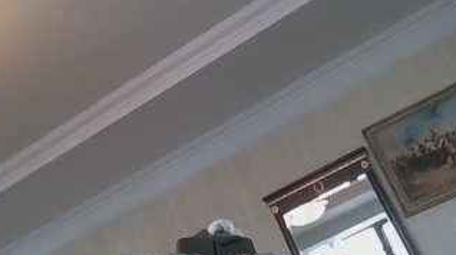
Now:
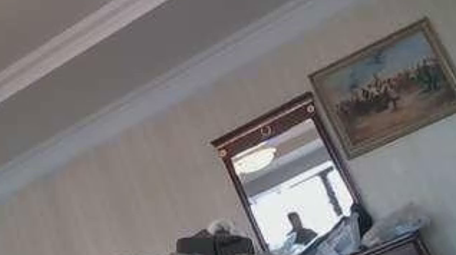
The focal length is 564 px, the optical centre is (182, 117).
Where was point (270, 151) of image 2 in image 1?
[322, 203]
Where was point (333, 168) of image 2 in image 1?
[389, 223]
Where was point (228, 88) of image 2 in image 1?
[279, 143]
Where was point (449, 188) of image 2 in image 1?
out of view
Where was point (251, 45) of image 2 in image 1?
[301, 99]
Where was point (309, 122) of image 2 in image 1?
[363, 178]
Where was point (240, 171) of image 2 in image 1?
[291, 224]
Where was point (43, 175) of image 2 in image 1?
[93, 230]
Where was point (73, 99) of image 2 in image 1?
[124, 156]
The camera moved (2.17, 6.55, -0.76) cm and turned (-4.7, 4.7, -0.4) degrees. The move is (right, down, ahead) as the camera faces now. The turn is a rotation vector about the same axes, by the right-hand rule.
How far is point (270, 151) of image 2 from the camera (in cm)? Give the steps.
Match in image 1: (322, 203)
Lens distortion: small
Corrected for the turn = (322, 203) rotated by (4.7, -4.7, 0.4) degrees = (272, 156)
Parallax in y = 156 - 151 = 5 px, too small to triangulate
Estimated depth: about 373.2 cm
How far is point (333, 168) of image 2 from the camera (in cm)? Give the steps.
Match in image 1: (389, 223)
Lens distortion: small
Corrected for the turn = (389, 223) rotated by (4.7, -4.7, 0.4) degrees = (335, 175)
Parallax in y = 175 - 168 = 7 px, too small to triangulate
Estimated depth: about 355.9 cm
